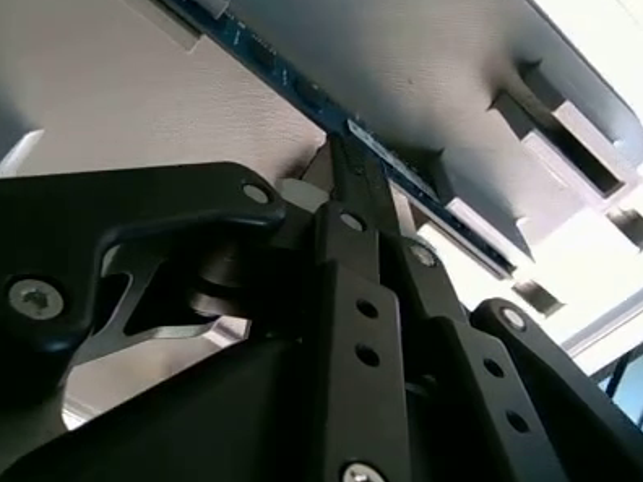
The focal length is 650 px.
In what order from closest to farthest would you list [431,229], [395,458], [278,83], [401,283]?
[395,458] → [401,283] → [278,83] → [431,229]

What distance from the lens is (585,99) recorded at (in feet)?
0.59

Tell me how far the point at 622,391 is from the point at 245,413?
1374 millimetres

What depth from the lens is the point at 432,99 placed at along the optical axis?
18.0cm

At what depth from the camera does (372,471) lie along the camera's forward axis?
70 millimetres

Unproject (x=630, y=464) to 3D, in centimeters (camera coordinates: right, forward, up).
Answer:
(4.5, 9.5, -3.2)

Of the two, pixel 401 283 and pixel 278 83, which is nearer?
pixel 401 283

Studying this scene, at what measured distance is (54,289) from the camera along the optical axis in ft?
0.25

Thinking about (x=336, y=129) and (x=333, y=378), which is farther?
(x=336, y=129)

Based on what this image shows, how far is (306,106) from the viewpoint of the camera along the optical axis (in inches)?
6.06

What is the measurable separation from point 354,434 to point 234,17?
0.12 meters

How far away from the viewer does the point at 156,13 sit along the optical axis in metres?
0.14

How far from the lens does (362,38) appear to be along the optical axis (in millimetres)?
169

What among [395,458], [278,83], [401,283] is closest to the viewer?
[395,458]

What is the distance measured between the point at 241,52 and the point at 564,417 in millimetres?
100

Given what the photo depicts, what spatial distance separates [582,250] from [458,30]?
92mm

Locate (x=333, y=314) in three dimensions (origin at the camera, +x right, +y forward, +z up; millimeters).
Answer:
(2, 91, -10)

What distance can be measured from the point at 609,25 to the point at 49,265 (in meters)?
0.16

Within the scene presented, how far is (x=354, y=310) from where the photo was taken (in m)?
0.09

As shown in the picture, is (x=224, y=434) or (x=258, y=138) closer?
(x=224, y=434)

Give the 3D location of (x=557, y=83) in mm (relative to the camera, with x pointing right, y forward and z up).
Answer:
(64, 175, 43)

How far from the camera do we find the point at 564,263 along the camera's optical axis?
0.22m

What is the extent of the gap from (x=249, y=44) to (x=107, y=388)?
0.15 meters
